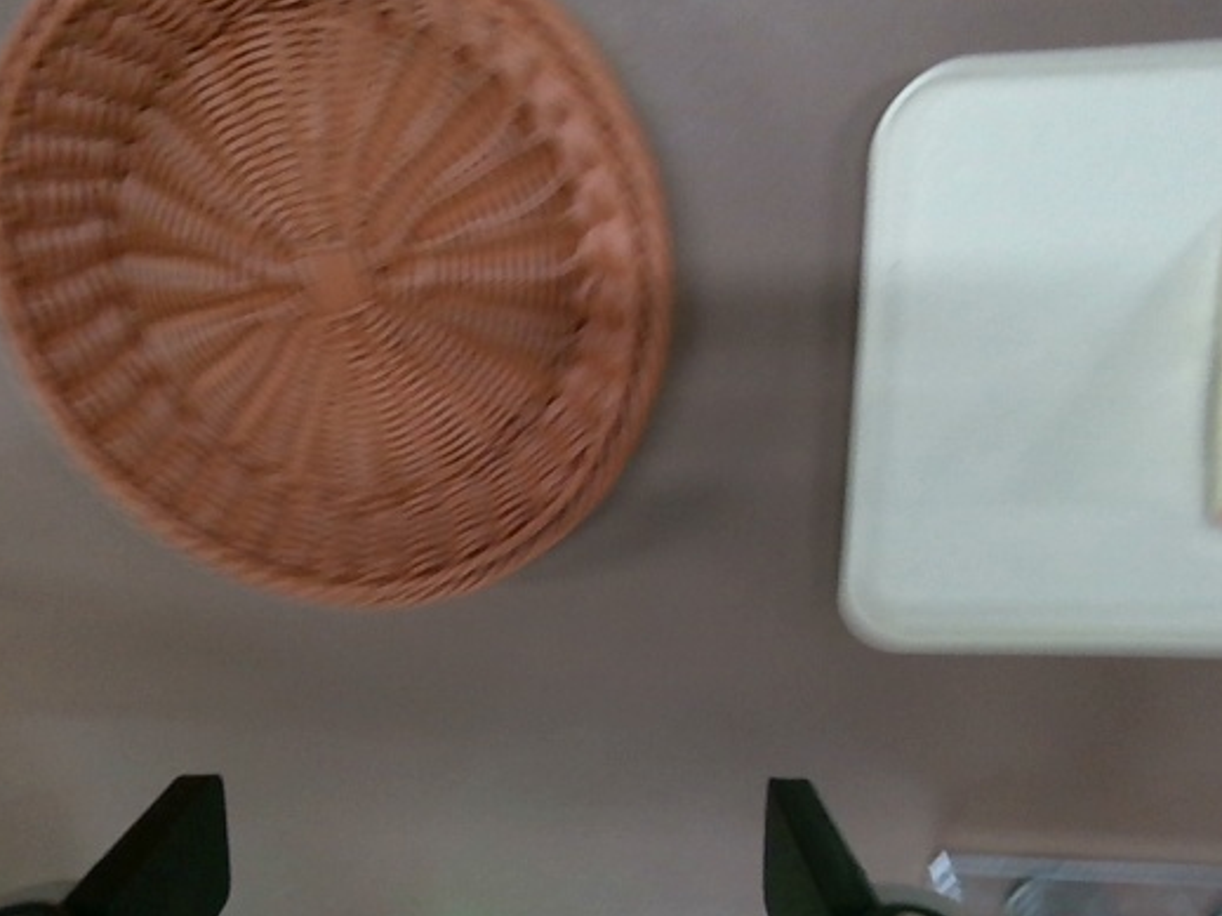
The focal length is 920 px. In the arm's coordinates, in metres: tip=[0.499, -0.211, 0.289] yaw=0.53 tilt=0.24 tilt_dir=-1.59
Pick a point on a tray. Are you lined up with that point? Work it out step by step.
Tray: at (1037, 389)
Going straight down, the gripper lands at: (609, 419)
Offset right in the image ~ 0.187 m
Offset up in the image ~ 0.001 m
Image right, in the arm's axes = (cos(yaw), sin(yaw)) = (cos(0.53), sin(0.53)) = (0.863, 0.506)
Image up, in the arm's axes = (-sin(yaw), cos(yaw)) = (-0.506, 0.863)
Move = offset right * image right + offset up * image up = 0.187 * (0.863, 0.506) + 0.001 * (-0.506, 0.863) = (0.161, 0.095) m
Target = tip + move = (0.499, -0.211) + (0.161, 0.095) = (0.660, -0.116) m
Distance to move = sqrt(0.161**2 + 0.095**2) = 0.187 m
Lined up (within 0.02 m)? 0.187 >= 0.02, so no
